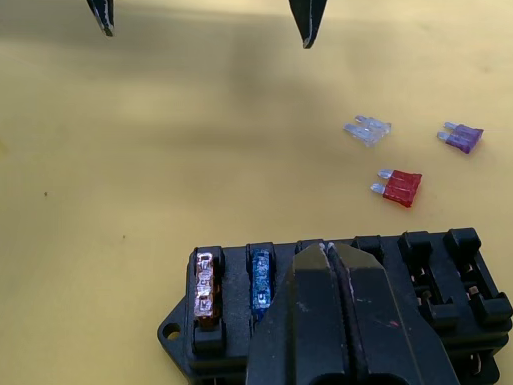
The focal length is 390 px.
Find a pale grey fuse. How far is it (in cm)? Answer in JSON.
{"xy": [368, 132], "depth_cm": 18.5}
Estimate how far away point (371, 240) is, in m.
0.122
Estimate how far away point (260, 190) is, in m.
0.159
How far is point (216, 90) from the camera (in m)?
0.198
